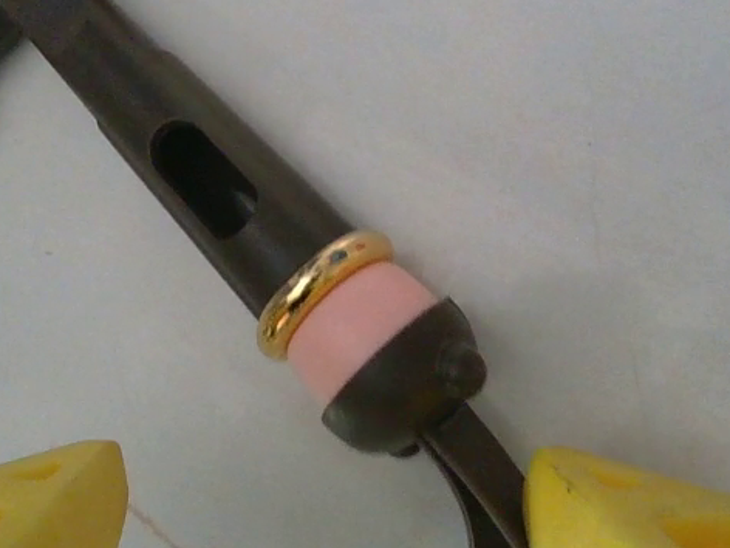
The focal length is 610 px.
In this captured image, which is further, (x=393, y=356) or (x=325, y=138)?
(x=325, y=138)

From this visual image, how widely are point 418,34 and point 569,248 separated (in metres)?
0.052

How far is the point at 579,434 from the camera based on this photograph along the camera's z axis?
0.109 m

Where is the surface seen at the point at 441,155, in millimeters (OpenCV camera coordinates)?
(15, -23, 120)

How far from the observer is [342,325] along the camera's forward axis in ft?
0.308

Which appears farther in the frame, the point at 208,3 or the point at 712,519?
the point at 208,3

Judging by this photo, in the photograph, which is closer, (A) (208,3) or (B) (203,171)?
(B) (203,171)

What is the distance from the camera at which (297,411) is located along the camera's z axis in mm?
123

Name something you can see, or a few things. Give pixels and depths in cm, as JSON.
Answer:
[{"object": "brush handle", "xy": [119, 61], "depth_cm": 11.7}]

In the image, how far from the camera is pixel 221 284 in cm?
13.1

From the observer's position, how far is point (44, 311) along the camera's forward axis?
0.144 meters

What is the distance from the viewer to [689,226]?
107 millimetres

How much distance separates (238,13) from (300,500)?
0.107 metres

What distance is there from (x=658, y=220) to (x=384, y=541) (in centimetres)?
7.6

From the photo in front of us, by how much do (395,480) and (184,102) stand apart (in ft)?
0.269

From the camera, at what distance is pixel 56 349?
141 millimetres

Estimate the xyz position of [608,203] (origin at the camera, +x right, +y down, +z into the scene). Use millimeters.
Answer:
(43, -13, 111)

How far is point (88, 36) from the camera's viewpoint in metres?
0.121
